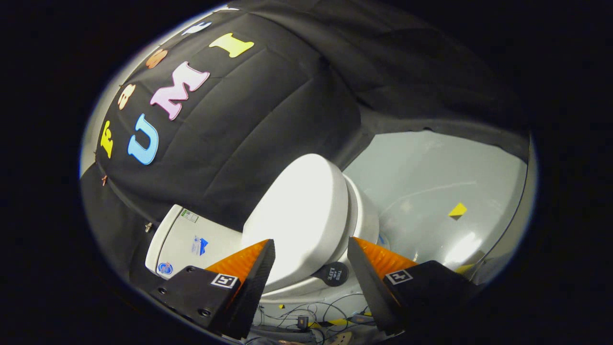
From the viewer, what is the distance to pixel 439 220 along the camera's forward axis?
0.287 metres

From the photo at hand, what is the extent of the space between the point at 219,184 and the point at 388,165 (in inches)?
32.55

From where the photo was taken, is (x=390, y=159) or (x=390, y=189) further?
(x=390, y=159)

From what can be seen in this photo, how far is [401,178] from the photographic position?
18.69 inches

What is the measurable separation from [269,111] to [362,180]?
55.4 centimetres

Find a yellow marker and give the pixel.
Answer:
(457, 209)

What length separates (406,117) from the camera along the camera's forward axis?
2.005 ft

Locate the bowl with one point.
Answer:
(366,217)

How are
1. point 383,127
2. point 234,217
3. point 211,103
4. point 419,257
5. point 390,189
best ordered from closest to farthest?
point 419,257 < point 390,189 < point 211,103 < point 383,127 < point 234,217

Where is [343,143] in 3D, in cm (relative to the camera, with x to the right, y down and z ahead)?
(18.5, -23.6, 86.5)

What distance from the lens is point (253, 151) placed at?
2.399ft

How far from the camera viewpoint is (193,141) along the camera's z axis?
2.013 ft

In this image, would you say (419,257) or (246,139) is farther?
(246,139)

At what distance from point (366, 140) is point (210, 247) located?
0.935m

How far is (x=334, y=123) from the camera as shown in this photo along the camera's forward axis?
0.792m

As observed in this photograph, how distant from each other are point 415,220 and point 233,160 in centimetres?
80.6

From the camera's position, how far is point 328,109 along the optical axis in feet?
2.439

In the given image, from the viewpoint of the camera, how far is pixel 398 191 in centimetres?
45.2

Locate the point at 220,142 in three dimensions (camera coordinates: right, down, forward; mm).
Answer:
(-444, -205, 662)
